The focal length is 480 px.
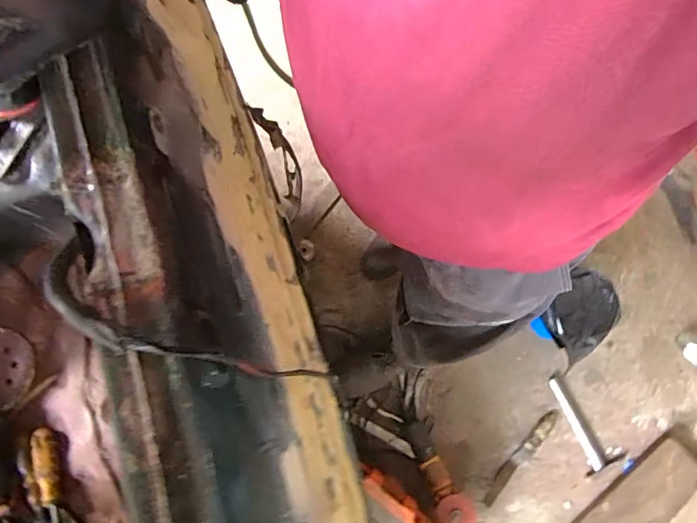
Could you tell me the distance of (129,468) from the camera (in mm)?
325

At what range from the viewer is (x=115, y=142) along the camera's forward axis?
39.7 cm

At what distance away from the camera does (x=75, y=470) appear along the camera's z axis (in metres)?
0.702

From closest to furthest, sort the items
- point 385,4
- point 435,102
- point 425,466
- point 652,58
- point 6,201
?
point 652,58 < point 385,4 < point 435,102 < point 6,201 < point 425,466

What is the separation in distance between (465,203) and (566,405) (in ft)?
3.862

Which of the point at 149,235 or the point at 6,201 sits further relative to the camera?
the point at 6,201

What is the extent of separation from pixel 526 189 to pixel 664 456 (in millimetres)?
1310

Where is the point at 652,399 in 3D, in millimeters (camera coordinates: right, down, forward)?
(872, 395, 1326)

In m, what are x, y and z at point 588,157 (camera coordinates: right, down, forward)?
(0.147, -0.064, 0.287)

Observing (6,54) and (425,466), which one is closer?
(6,54)

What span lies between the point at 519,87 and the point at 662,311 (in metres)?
1.458

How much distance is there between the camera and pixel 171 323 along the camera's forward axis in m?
0.363

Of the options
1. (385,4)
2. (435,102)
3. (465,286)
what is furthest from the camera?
(465,286)

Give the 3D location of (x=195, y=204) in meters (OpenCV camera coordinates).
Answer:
(-0.147, -0.055, 0.471)

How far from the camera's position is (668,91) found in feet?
0.704

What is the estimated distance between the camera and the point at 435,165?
13.03 inches

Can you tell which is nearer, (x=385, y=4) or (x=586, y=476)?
(x=385, y=4)

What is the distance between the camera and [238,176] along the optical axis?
0.577m

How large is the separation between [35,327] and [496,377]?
3.646ft

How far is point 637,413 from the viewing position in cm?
131.7

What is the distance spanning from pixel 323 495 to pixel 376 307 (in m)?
0.923

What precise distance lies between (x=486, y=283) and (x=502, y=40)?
38.5 centimetres

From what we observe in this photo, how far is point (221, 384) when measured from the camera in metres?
0.390
